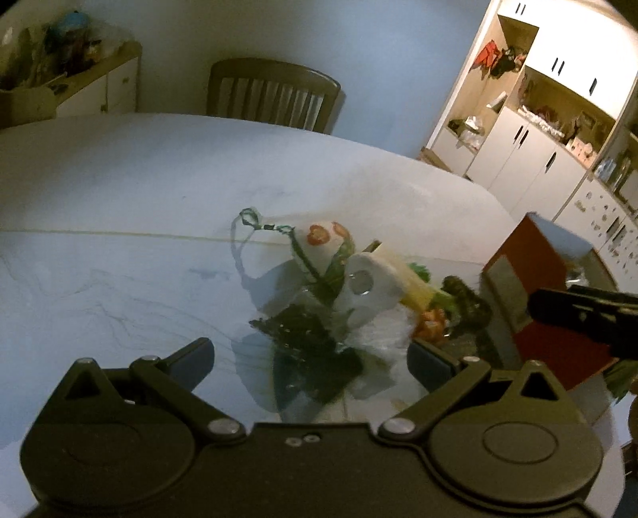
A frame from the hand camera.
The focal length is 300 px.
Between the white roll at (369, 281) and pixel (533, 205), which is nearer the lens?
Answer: The white roll at (369, 281)
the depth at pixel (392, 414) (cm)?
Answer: About 20 centimetres
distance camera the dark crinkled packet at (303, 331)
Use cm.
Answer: About 20 centimetres
